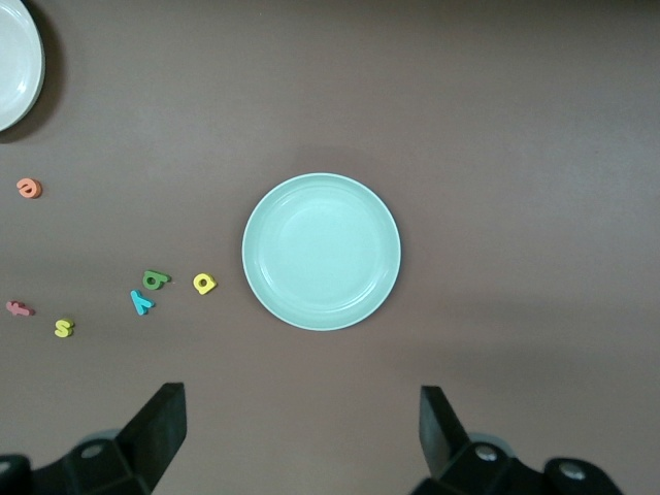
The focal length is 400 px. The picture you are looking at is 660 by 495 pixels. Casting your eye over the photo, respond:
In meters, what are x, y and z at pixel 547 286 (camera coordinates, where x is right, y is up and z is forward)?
(0.277, -0.048, 0.513)

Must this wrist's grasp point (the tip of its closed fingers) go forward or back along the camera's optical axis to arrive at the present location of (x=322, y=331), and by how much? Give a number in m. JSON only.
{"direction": "forward", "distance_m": 0.371}

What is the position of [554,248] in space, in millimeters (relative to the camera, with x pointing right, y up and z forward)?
(283, 1, 507)

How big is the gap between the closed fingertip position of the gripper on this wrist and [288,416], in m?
0.43

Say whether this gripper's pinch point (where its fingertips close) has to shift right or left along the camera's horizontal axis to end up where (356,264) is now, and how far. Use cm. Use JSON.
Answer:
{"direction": "right", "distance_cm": 4.1}

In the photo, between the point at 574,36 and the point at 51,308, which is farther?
the point at 51,308

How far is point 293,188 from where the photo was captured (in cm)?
49.7

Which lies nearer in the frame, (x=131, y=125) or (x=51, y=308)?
(x=131, y=125)

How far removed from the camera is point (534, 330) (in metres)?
0.52

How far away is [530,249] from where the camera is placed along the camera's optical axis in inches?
20.00

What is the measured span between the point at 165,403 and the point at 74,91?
1.763 feet

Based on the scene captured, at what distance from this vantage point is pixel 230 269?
0.53 meters

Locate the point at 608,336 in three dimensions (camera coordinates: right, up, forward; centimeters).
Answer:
(36.1, -11.4, 51.6)

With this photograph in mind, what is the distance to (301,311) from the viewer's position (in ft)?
1.71

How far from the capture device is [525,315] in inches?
20.42

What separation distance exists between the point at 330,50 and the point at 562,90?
0.948 ft

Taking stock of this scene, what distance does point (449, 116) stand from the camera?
1.620 ft

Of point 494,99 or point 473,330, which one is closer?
point 494,99

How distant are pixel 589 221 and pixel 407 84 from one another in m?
0.29

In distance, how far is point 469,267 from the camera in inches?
20.27

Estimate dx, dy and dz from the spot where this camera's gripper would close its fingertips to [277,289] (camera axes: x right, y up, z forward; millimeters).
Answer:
(-61, 7, 359)

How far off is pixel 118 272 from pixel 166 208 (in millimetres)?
113

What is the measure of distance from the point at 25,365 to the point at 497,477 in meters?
0.68

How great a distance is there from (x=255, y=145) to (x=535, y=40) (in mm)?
367

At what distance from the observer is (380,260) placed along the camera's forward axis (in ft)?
1.67
